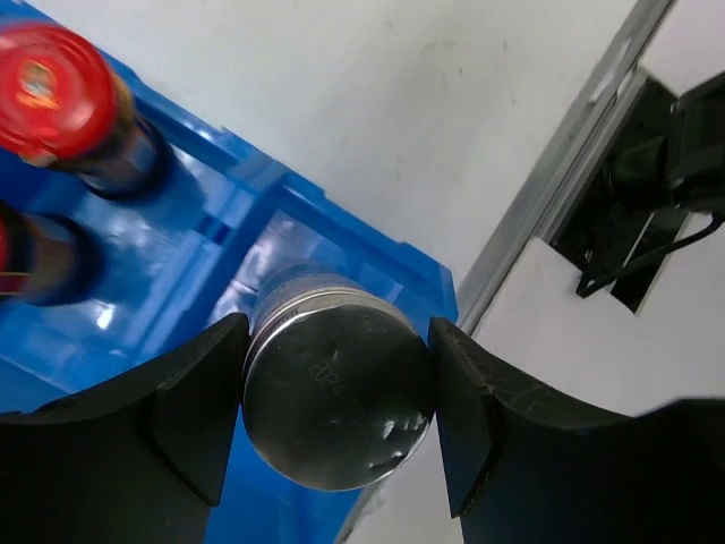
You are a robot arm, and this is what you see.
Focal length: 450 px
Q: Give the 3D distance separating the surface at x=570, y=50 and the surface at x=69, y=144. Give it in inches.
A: 16.9 inches
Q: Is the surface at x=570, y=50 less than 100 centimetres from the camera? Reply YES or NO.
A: YES
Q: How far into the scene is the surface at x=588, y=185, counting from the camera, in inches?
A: 16.3 inches
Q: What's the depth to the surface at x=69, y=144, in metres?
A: 0.213 metres
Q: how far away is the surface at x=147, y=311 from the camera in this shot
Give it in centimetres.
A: 24.3 centimetres
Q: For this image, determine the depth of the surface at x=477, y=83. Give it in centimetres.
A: 40.1 centimetres
